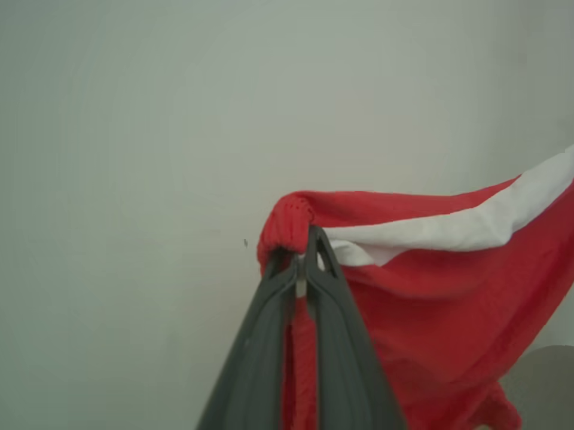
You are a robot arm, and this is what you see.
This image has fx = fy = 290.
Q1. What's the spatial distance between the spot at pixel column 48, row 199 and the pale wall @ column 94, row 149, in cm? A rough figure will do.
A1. 5 centimetres

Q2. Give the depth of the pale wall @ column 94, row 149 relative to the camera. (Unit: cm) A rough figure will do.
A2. 23 centimetres

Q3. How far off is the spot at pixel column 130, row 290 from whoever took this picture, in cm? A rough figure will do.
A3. 27 centimetres

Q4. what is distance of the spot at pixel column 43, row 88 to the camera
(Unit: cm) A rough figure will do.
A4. 20 centimetres

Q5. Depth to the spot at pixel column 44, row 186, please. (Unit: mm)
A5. 219 millimetres

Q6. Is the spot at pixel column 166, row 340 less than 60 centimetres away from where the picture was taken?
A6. yes

